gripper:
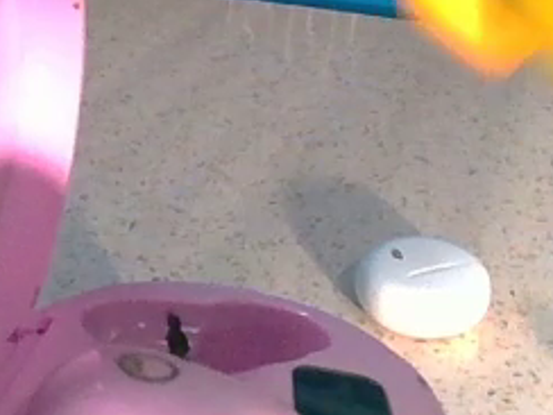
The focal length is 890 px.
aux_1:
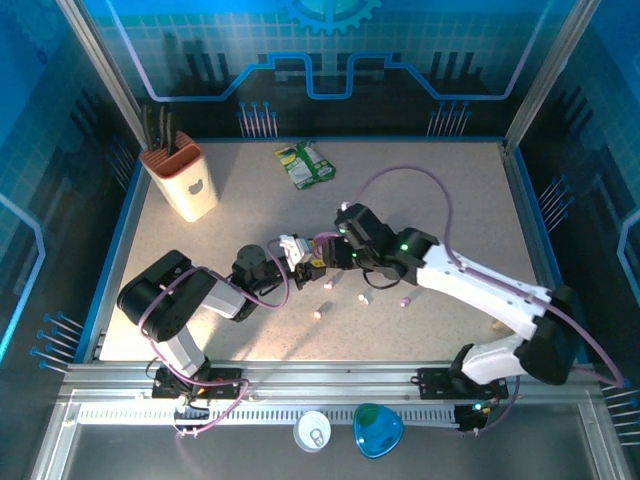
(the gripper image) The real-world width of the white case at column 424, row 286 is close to 5.1 cm.
